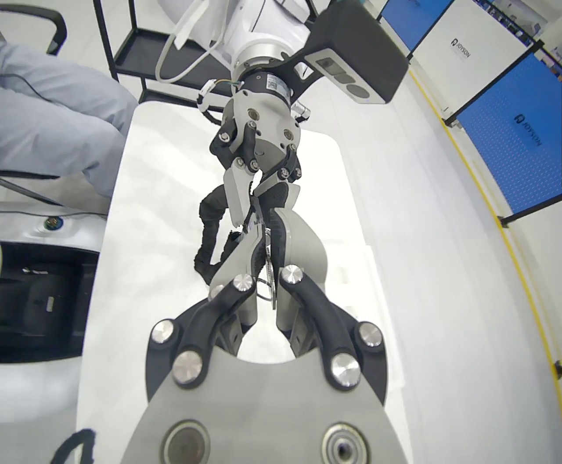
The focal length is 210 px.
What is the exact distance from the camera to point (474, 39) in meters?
2.216

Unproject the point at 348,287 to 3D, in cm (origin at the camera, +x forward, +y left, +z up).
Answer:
(47.5, -16.7, -15.3)

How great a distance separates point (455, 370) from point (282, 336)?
60.73 inches

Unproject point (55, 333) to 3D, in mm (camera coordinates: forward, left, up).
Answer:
(525, 616, -314)

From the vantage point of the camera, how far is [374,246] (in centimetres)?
141.5

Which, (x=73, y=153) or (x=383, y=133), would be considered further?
(x=383, y=133)

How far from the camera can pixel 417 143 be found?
2.242 metres

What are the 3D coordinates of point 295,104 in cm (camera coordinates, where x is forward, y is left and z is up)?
(25.4, -2.3, 14.4)

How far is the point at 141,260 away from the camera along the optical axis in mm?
383

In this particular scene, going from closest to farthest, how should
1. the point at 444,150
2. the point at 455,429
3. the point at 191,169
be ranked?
the point at 191,169 < the point at 455,429 < the point at 444,150

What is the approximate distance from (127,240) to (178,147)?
0.249 metres

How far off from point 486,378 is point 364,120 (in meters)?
2.349

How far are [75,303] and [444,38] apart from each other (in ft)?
14.767

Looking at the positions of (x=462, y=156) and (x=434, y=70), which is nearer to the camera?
(x=462, y=156)

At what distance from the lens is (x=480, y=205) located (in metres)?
2.121

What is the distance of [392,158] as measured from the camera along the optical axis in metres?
1.953

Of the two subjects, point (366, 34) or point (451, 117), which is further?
point (451, 117)

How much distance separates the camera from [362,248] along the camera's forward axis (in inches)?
20.68

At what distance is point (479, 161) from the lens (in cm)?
225.7

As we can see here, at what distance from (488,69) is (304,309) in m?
3.590

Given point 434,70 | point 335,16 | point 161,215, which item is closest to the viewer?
point 335,16

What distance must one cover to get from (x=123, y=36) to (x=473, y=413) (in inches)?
138.70

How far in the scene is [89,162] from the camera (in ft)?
1.756
